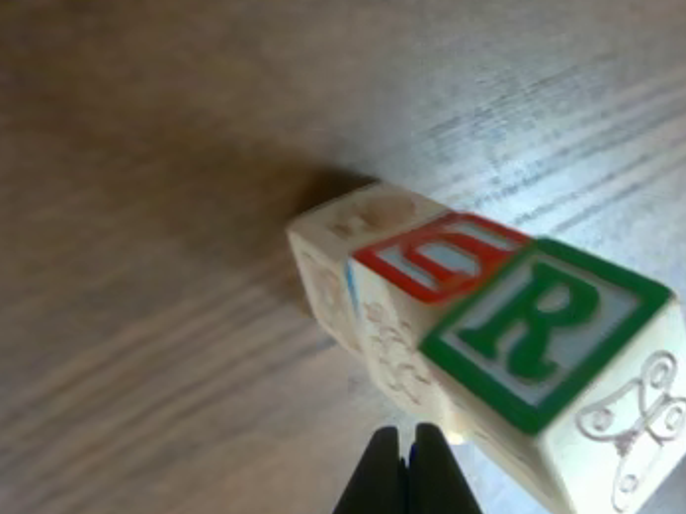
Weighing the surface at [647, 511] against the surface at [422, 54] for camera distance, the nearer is the surface at [422, 54].
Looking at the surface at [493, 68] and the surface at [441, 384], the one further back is the surface at [493, 68].
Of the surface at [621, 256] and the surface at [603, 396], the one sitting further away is the surface at [621, 256].
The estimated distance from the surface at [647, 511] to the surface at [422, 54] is 23.6 centimetres.
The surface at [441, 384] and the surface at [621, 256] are 14.1 centimetres apart.
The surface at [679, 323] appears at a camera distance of 8.9 centimetres.
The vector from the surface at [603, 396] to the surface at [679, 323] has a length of 1.7 centimetres.
